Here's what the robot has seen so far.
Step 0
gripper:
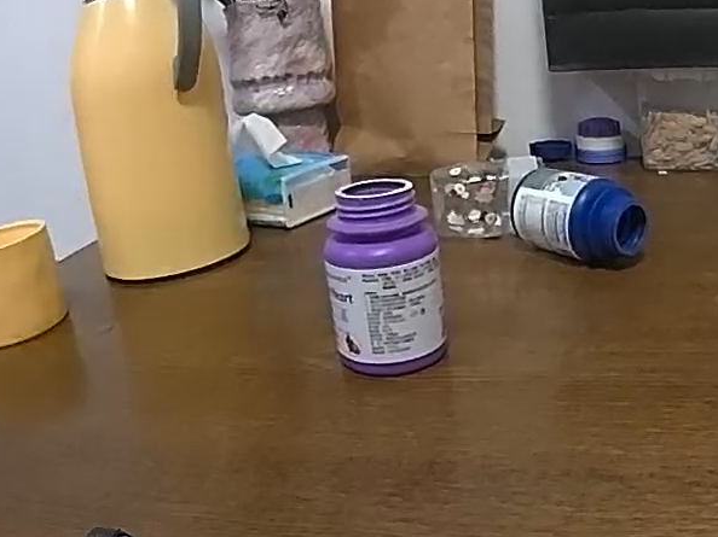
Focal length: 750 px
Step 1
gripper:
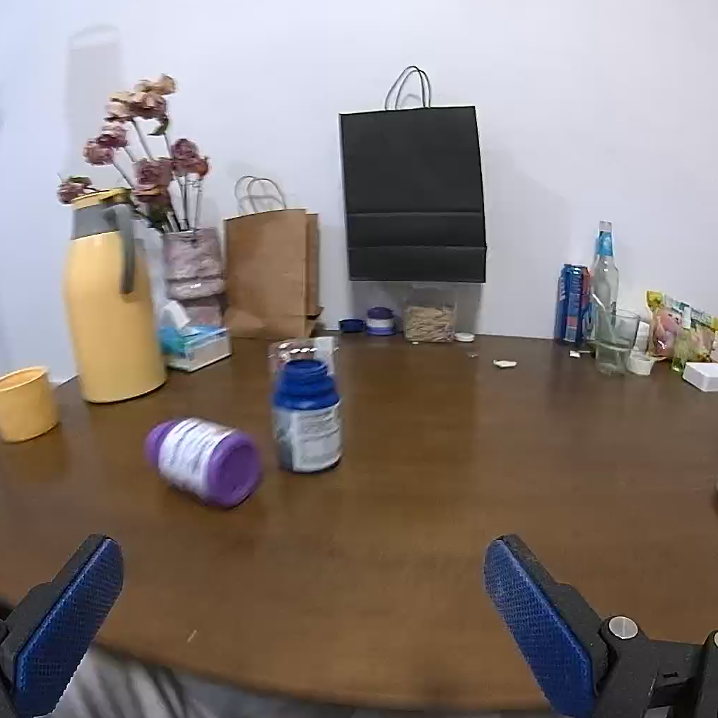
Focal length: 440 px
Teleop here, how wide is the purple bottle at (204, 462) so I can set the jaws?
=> 64 mm
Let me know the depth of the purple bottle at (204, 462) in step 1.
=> 331 mm
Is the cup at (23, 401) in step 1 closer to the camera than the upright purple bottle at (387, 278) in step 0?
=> no
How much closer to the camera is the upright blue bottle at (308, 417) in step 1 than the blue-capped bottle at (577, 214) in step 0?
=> 137 mm
